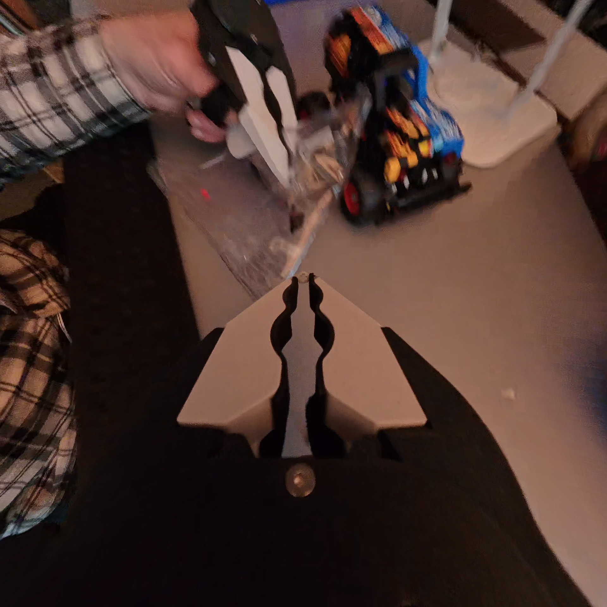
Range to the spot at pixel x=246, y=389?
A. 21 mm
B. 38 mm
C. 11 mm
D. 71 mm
D.
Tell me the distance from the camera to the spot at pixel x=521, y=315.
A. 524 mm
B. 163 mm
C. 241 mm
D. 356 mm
C.
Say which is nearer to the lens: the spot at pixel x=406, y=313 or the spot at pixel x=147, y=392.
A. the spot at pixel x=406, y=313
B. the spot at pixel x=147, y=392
B.
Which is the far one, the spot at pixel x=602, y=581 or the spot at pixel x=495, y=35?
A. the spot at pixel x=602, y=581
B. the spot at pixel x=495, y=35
B.
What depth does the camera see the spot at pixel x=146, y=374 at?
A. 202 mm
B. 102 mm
A.
